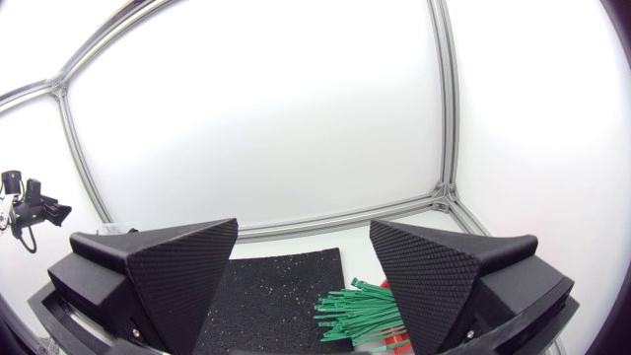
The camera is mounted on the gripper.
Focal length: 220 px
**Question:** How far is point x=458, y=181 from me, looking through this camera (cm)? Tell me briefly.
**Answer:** I'd estimate 55.4 cm.

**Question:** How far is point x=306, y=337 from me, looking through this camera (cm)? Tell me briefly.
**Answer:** I'd estimate 34.1 cm.

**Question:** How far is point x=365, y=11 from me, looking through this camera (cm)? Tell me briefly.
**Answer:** I'd estimate 44.5 cm.

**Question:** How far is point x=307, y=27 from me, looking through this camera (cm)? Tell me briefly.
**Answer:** I'd estimate 46.6 cm.

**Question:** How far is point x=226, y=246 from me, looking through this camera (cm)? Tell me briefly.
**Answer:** I'd estimate 9.0 cm.

